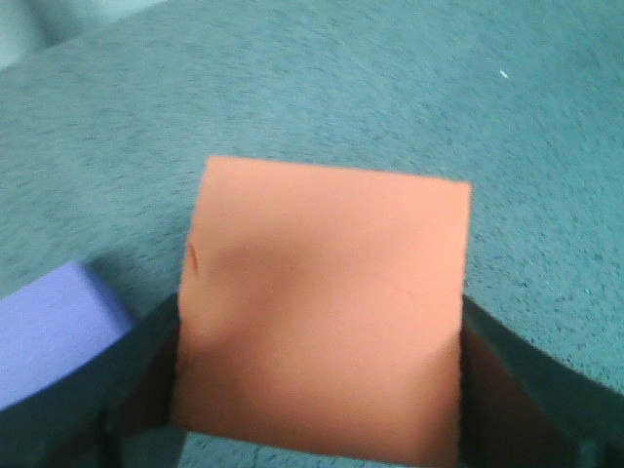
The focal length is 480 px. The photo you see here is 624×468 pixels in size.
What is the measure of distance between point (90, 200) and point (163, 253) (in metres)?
0.06

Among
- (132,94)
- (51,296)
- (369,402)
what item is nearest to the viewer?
(369,402)

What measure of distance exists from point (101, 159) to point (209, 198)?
9.37 inches

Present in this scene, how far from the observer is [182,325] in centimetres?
9.8

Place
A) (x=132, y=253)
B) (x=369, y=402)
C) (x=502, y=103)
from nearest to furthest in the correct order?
(x=369, y=402), (x=132, y=253), (x=502, y=103)

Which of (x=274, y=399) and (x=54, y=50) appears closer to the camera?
(x=274, y=399)

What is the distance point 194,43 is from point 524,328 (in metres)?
0.30

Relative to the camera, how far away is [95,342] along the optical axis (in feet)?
0.70

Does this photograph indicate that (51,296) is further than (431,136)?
No

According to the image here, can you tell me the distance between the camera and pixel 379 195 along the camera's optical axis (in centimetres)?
10.5

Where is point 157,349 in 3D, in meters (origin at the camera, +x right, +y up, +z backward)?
(-0.028, -0.025, -0.086)

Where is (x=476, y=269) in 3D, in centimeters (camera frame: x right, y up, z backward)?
(10.5, -3.7, -30.8)

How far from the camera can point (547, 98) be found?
36.5 centimetres

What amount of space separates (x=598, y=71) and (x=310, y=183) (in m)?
0.37

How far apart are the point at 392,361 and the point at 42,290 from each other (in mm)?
188

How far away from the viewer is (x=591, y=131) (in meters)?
0.36

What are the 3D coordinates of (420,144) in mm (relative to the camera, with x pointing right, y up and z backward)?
(77, 48, -340)

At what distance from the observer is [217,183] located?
0.11m

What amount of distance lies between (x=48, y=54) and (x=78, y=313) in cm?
21.2

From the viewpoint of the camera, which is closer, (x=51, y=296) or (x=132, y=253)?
(x=51, y=296)

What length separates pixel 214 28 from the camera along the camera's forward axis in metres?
0.36

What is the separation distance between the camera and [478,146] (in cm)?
34.4

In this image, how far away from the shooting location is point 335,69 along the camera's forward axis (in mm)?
357
